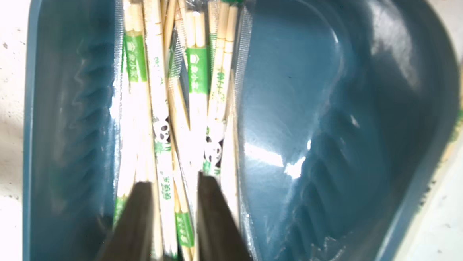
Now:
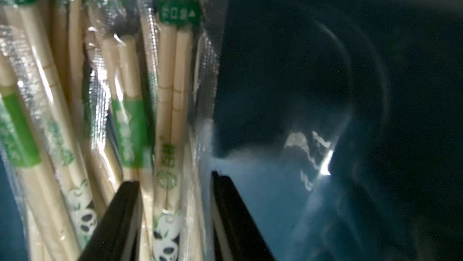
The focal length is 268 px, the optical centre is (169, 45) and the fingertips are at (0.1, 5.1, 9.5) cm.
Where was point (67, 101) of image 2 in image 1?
[164, 47]
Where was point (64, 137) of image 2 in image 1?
[160, 67]
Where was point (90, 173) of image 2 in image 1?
[168, 97]
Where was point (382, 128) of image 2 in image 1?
[351, 72]
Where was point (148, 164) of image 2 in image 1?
[205, 90]
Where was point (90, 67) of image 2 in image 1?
[177, 27]
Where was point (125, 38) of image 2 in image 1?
[199, 11]
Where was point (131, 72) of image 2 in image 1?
[200, 31]
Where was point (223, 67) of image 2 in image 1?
[254, 33]
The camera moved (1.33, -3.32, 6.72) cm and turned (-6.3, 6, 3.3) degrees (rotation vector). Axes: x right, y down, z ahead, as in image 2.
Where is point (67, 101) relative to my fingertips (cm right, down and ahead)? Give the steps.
In image 1: (164, 47)
Lens distortion: small
Corrected for the turn = (164, 47) rotated by (6.3, -6, -3.3) degrees = (135, 18)
Shift in y = 18 − 101 = -83 px
Pixels from centre = 18 − 45 = -27 px
Depth = (focal length × move down − pixels from centre × move ahead) ÷ shift = (268 × (-3.32) − (-27) × 6.72) ÷ (-83) = (-889.76 − (-181.44)) ÷ (-83) = -708.32 ÷ (-83) = 8.5 cm
Right of the camera = (x − centre x) × depth ÷ focal length = (67 − 169) × 8.5 ÷ 268 = -3.2 cm
Down from the camera = (y − centre y) × depth ÷ focal length = (101 − 45) × 8.5 ÷ 268 = 1.8 cm
Offset = (right, down, depth) − fingertips = (-3.2, 1.8, 8.5) − (0.1, 5.1, 9.5) = (-3.3, -3.3, -1.0) cm
Would the fingertips close on that exact spot? no
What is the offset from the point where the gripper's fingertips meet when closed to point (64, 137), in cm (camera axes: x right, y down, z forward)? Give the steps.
In image 1: (160, 67)
Lens distortion: small
Corrected for the turn = (160, 67) rotated by (6.3, -6, -3.3) degrees = (132, 39)
Shift in y = 39 − 137 = -98 px
Pixels from centre = 39 − 45 = -6 px
Depth = (focal length × move down − pixels from centre × move ahead) ÷ shift = (268 × (-3.32) − (-6) × 6.72) ÷ (-98) = (-889.76 − (-40.32)) ÷ (-98) = -849.44 ÷ (-98) = 8.7 cm
Right of the camera ≈ -3.4 cm
Down from the camera ≈ 2.8 cm
Offset = (right, down, depth) − fingertips = (-3.4, 2.8, 8.7) − (0.1, 5.1, 9.5) = (-3.5, -2.3, -0.8) cm
Would the fingertips close on that exact spot? no
